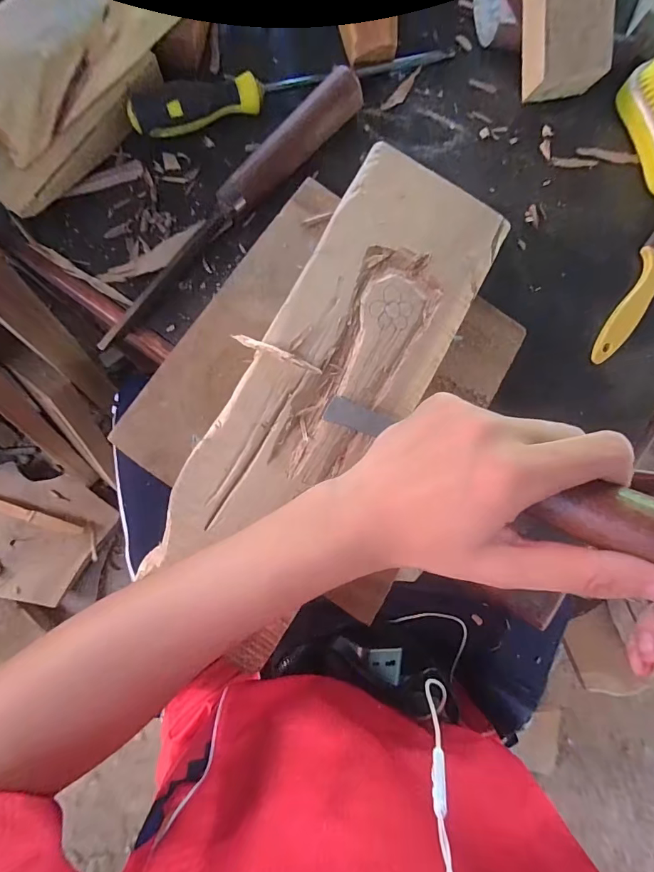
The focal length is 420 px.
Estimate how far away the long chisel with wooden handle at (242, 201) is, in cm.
32.6
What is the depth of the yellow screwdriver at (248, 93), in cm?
34.6
